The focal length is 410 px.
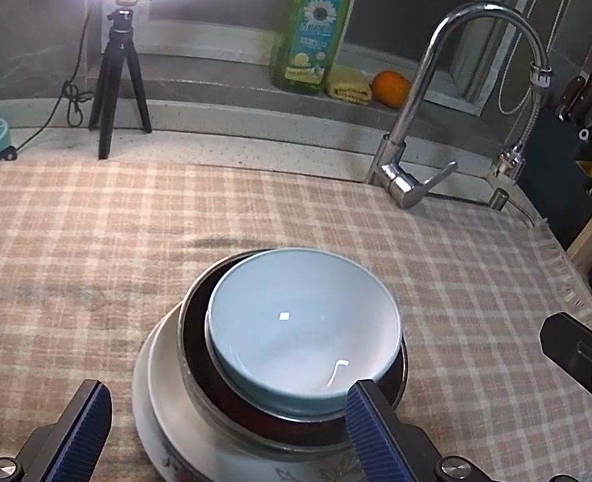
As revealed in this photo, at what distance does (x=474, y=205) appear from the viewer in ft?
2.15

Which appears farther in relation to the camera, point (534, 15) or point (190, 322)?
point (534, 15)

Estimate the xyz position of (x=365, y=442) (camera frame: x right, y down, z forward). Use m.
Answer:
(0.021, 0.054, 0.103)

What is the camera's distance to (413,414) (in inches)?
13.39

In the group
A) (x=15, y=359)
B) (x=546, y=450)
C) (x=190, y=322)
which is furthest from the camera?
(x=546, y=450)

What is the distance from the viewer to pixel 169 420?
22.5 cm

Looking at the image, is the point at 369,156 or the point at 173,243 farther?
the point at 369,156

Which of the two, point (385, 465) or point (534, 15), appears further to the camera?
point (534, 15)

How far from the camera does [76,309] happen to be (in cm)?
32.0

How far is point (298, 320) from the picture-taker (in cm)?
23.5

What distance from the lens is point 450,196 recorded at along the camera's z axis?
2.215 ft

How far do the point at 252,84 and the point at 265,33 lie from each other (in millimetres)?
128

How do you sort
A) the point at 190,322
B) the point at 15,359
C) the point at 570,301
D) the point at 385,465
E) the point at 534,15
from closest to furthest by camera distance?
the point at 385,465, the point at 190,322, the point at 15,359, the point at 570,301, the point at 534,15

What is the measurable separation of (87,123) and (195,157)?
192 millimetres

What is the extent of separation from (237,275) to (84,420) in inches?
6.12

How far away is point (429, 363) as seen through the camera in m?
0.39

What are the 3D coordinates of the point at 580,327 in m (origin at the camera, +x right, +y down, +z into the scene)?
(0.113, 0.030, 0.131)

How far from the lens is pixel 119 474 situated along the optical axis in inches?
9.33

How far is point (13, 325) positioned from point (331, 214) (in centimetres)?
37.7

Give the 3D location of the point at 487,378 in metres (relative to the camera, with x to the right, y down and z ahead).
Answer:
(0.212, 0.142, 0.396)

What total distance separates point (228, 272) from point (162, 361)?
8.2cm

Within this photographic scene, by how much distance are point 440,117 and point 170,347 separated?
0.70 m

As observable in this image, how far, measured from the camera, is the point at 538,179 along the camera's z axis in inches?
28.91
